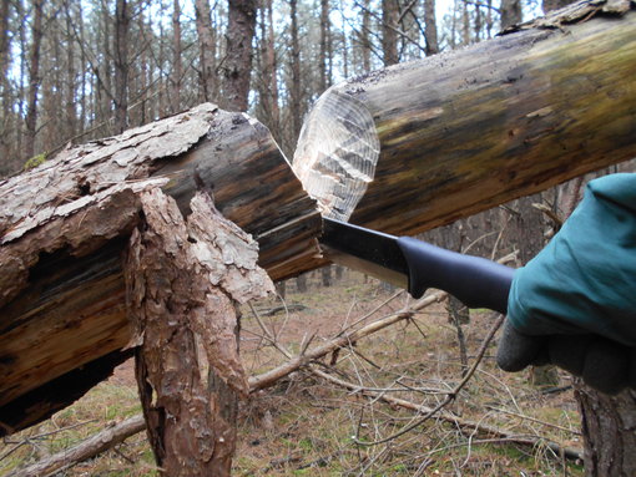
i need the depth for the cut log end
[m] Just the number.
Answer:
0.785
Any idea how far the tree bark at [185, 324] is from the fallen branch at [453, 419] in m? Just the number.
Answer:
1.001
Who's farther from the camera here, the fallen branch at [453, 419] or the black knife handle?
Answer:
fallen branch
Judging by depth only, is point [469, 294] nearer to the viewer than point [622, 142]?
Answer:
Yes.
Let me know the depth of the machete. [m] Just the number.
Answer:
0.667
